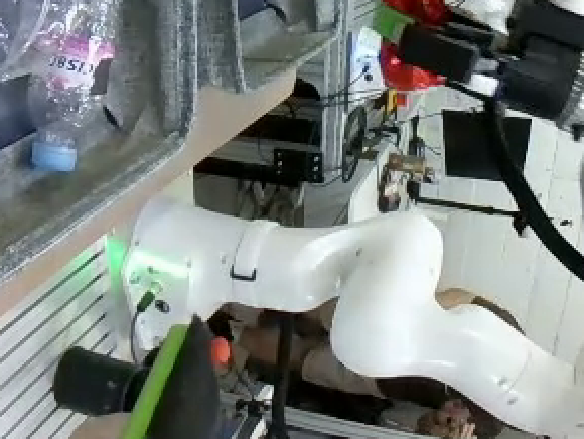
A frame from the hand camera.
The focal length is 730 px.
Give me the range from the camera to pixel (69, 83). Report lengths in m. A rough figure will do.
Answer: ~0.46 m.
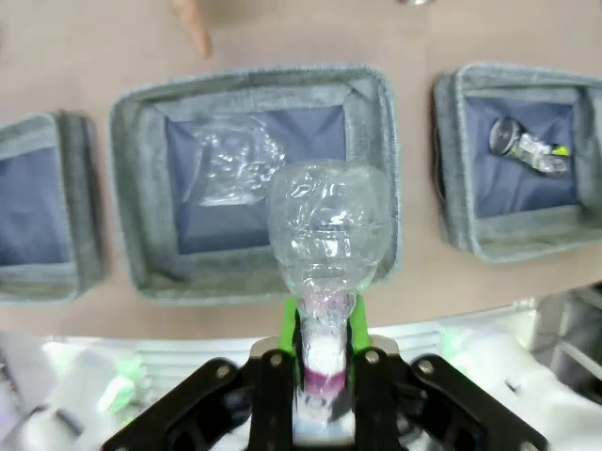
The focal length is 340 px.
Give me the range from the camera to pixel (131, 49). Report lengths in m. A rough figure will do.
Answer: ~0.35 m.
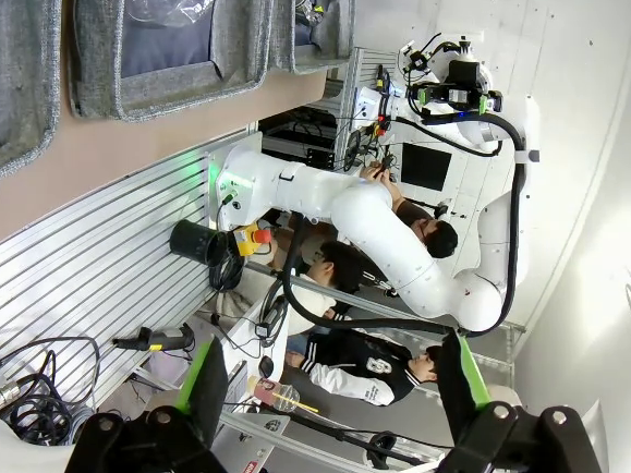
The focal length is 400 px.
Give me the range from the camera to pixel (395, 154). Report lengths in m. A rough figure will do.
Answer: ~3.03 m.
